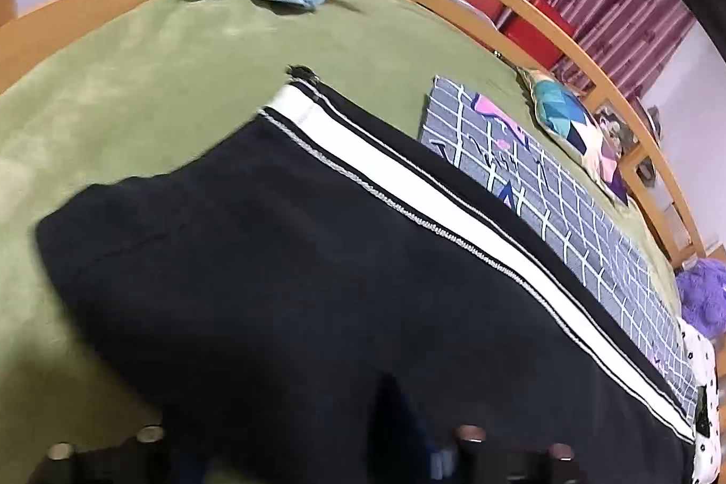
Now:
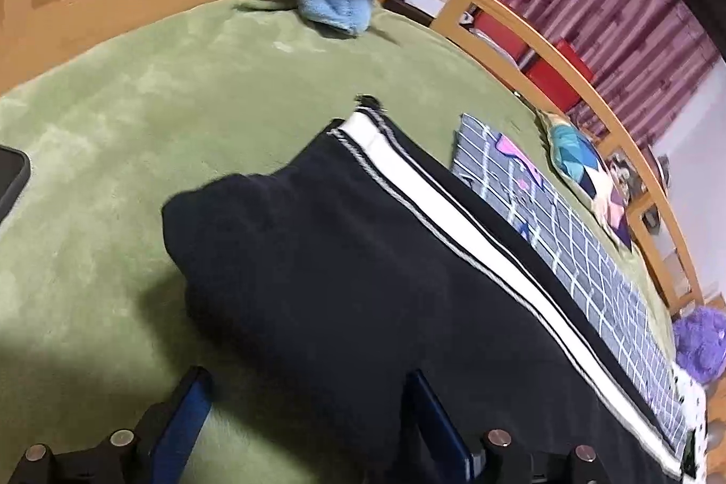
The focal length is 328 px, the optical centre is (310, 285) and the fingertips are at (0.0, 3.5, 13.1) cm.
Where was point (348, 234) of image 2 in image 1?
[280, 224]
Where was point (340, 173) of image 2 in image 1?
[269, 156]
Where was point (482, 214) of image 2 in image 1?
[453, 184]
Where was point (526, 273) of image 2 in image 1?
[508, 239]
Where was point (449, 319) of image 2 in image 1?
[413, 299]
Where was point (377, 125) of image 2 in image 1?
[311, 95]
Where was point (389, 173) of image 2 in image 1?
[330, 147]
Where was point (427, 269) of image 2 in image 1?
[382, 247]
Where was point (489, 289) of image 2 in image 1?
[463, 261]
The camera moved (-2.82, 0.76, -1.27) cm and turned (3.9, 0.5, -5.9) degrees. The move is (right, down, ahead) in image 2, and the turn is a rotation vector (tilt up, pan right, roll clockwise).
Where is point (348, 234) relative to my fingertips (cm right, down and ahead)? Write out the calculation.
Match in image 1: (280, 224)
Lens distortion: small
Without the rotation = (280, 224) rotated by (-3.9, -0.5, 5.9) degrees = (283, 244)
Shift in x = 283 − 348 = -65 px
Pixels from centre = 283 − 310 = -27 px
Depth = (focal length × move right − pixels from centre × move ahead) / shift = (328 × (-2.82) − (-27) × (-1.27)) / (-65) = (-924.96 − 34.29) / (-65) = -959.25 / (-65) = 14.8 cm
Right of the camera = (x − centre x) × depth / focal length = (348 − 310) × 14.8 / 328 = 1.7 cm
Down from the camera = (y − centre y) × depth / focal length = (234 − 285) × 14.8 / 328 = -2.3 cm
Offset = (right, down, depth) − fingertips = (1.7, -2.3, 14.8) − (0.0, 3.5, 13.1) = (1.7, -5.8, 1.7) cm
Between the fingers? no
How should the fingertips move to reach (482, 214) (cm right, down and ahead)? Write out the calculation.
Match in image 1: (453, 184)
Lens distortion: too large to triangulate
Depth ≈ 22.1 cm
Right of the camera ≈ 13.1 cm
Down from the camera ≈ -5.5 cm
Offset = (right, down, depth) − fingertips = (13.1, -5.5, 22.1) − (0.0, 3.5, 13.1) = (13.1, -9.0, 9.0) cm
Between the fingers? no
